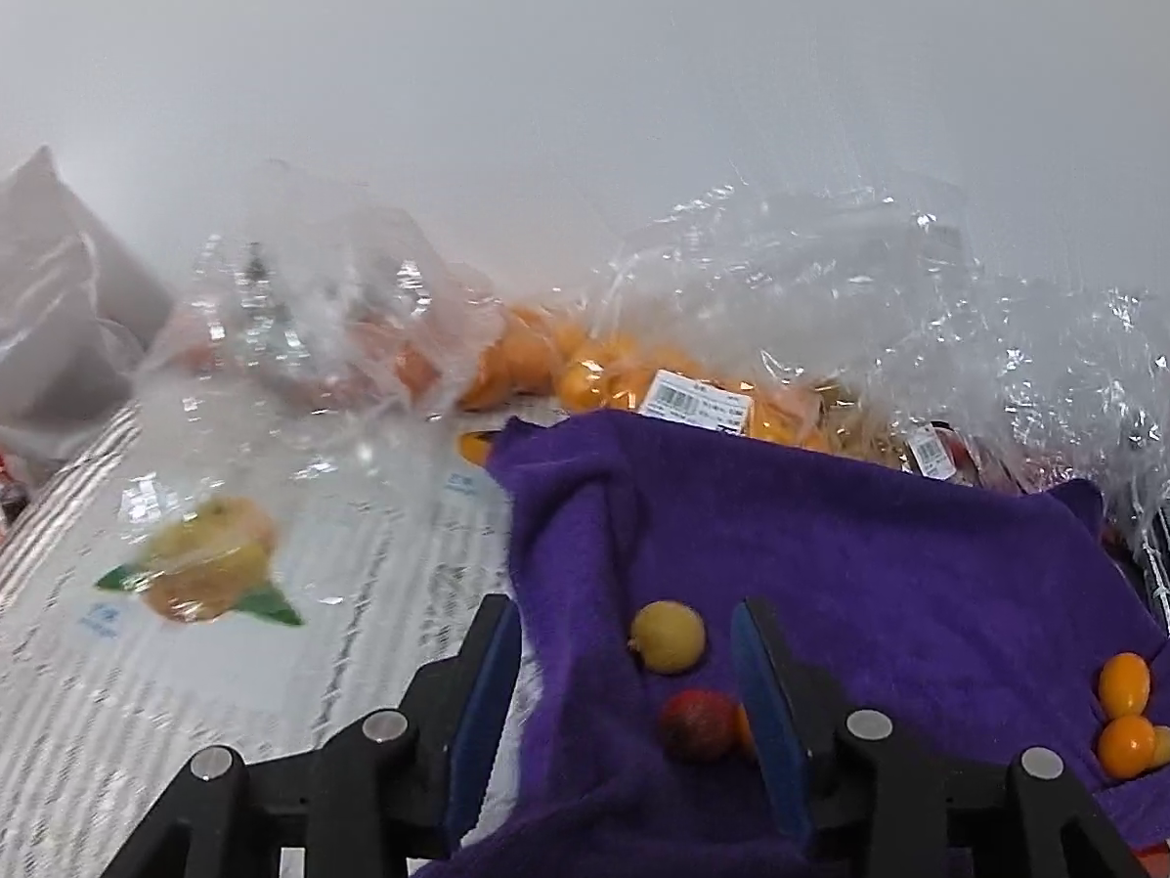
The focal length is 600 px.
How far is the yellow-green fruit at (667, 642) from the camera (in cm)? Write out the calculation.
Actual size ~ 2.5 cm
Opposite edges: (667, 601), (667, 674)
Size in pixels = 674 - 601 = 73 px
Depth = focal length * actual size / size in pixels = 600 * 2.5 / 73 = 20.5 cm
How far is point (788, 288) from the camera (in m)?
0.376
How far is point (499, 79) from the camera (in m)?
0.335
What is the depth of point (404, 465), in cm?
26.7
